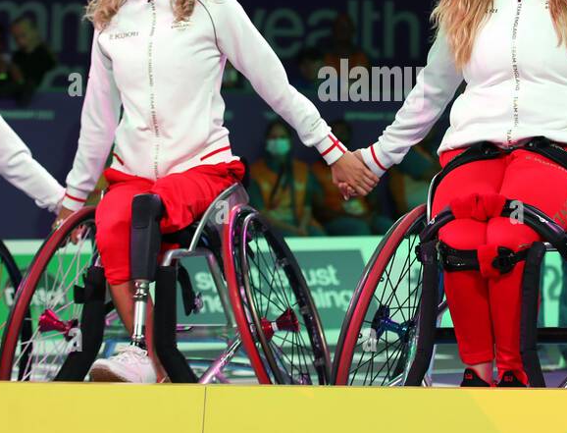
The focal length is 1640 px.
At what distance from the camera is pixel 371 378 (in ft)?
15.1

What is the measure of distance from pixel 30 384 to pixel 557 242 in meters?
1.31

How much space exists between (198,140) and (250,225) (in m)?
0.32

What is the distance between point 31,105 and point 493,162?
530 cm

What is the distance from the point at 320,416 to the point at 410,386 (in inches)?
11.0

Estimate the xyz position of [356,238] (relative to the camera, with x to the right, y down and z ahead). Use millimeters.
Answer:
(367, 108, 8251)

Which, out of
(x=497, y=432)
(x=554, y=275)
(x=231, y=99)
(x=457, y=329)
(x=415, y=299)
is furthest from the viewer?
(x=231, y=99)

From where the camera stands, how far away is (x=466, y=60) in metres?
4.44

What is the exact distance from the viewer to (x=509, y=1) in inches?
175

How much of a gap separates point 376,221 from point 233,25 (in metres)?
4.81

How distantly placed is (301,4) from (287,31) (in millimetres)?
209

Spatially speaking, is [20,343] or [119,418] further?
[20,343]

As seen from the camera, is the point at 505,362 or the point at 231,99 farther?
the point at 231,99

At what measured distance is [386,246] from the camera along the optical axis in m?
4.18

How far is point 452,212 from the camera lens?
421cm

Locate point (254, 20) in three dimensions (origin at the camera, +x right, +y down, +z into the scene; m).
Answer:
(-0.18, -1.24, 10.36)

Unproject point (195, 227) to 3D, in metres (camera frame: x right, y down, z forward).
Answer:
(-0.25, 0.03, 4.64)

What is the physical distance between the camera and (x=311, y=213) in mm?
9485

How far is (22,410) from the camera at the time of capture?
390cm

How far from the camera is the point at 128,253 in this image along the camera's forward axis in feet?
15.0

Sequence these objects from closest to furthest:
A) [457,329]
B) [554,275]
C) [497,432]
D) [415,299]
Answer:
[497,432], [457,329], [415,299], [554,275]

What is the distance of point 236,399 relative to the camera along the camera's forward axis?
3.72 m

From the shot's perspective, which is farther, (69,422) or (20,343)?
(20,343)
